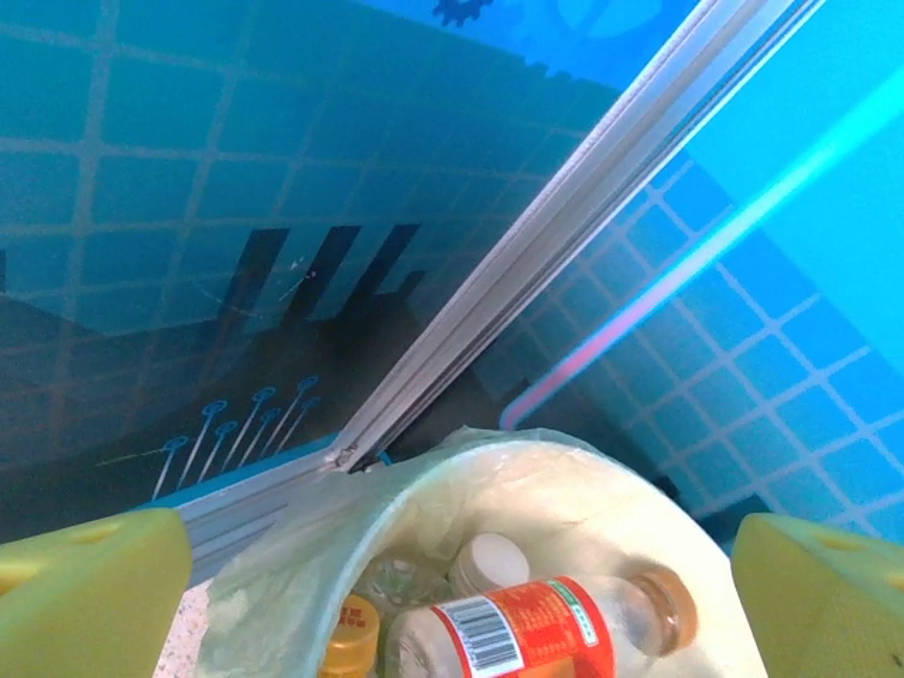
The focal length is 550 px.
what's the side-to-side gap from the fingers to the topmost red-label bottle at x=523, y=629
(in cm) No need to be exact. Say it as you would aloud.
three centimetres right
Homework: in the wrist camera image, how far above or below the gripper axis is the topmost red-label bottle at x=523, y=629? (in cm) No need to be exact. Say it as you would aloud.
fourteen centimetres down
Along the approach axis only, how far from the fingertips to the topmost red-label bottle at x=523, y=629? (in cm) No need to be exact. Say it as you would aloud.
eight centimetres
